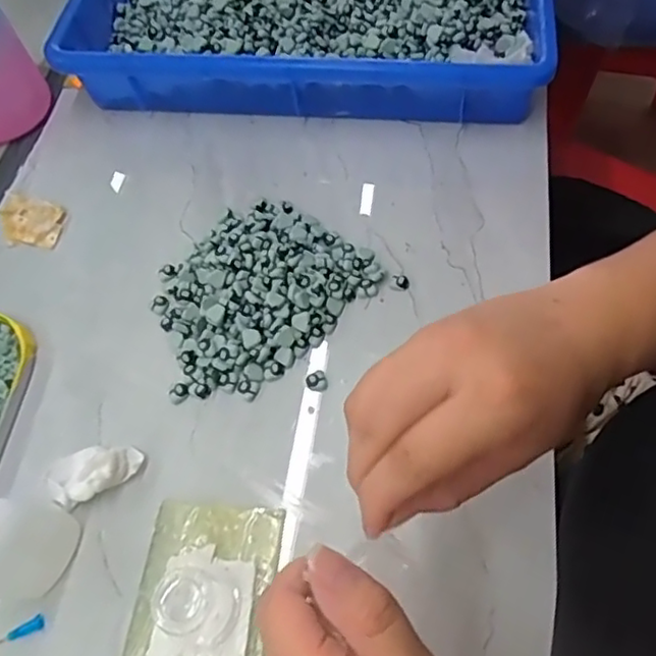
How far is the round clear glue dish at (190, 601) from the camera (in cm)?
30.6
